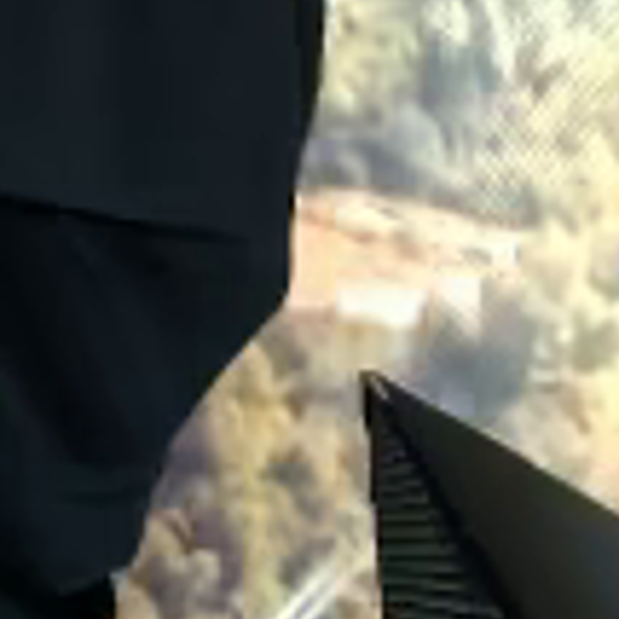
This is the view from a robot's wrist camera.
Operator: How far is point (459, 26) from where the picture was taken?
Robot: Roughly 24.1 centimeters from the viewpoint.
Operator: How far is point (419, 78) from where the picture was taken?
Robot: Roughly 24.6 centimeters from the viewpoint.
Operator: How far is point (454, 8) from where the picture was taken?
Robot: Roughly 24.1 centimeters from the viewpoint.
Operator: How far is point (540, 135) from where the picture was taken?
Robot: Roughly 24.0 centimeters from the viewpoint.
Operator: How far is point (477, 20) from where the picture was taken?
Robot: Roughly 24.0 centimeters from the viewpoint.
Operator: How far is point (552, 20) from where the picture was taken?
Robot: Roughly 23.5 centimeters from the viewpoint.
